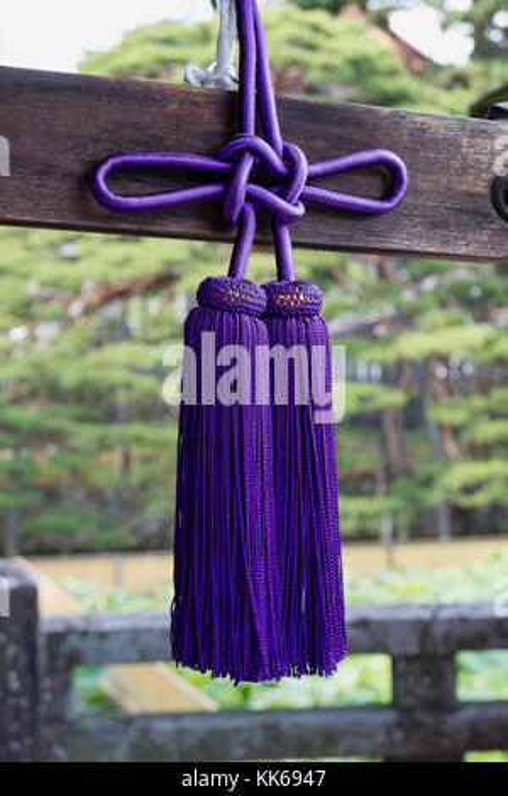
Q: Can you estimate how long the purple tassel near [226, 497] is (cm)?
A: 27.6
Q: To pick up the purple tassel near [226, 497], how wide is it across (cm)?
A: 6.5
